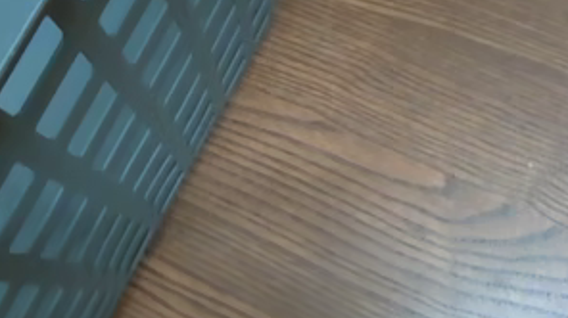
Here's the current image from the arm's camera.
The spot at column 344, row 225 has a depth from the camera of 0.374 m.
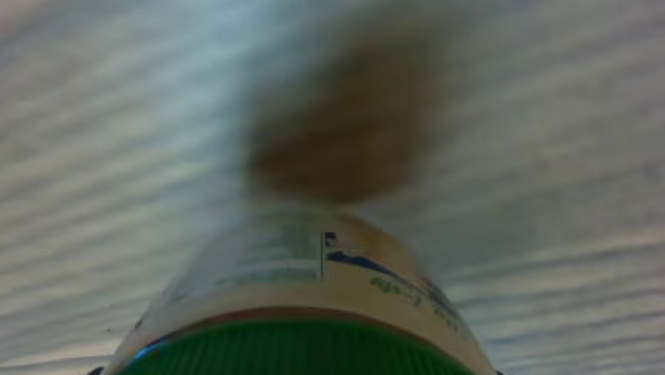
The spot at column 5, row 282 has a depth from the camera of 0.174 m.
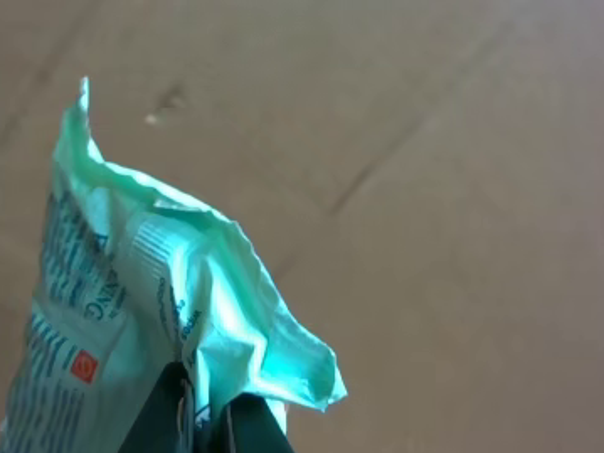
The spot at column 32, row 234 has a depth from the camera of 0.216 m.
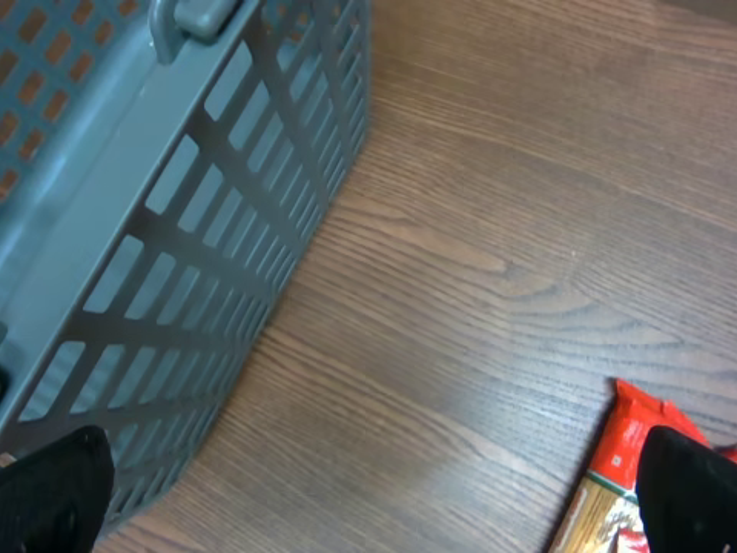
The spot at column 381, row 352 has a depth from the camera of 0.371 m.
